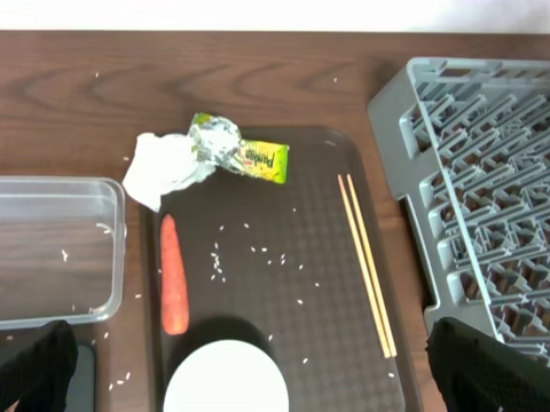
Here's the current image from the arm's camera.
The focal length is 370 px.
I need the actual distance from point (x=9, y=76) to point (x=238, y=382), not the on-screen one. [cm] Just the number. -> 47.3
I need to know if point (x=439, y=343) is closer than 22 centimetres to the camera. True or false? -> true
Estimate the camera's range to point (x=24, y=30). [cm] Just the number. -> 48.4
